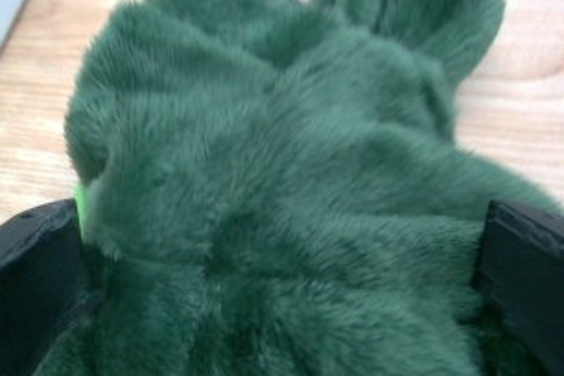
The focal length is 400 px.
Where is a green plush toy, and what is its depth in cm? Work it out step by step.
Location: (288, 194)
Edge pixels: (84, 190), (538, 188)
Size in pixels = √((538 − 84)² + (190 − 188)²) = 454 px
True size ≈ 9.6 cm
Depth = focal length × true size / size in pixels = 400 × 9.6 / 454 = 8.5 cm
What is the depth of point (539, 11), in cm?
15.9
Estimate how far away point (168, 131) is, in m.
0.09
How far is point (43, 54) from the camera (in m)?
0.16
